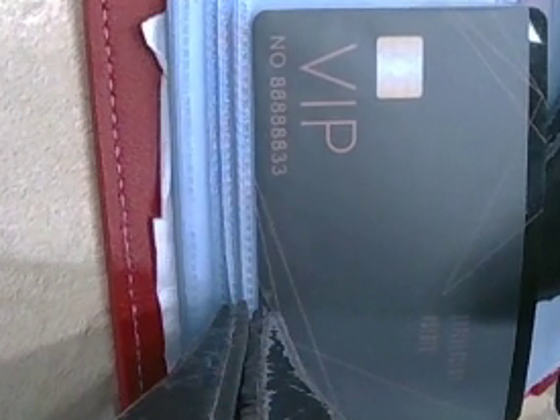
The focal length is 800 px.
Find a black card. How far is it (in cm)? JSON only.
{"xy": [398, 117], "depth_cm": 14.3}
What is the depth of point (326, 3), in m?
0.14
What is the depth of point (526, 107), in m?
0.15
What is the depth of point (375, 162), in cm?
14.4
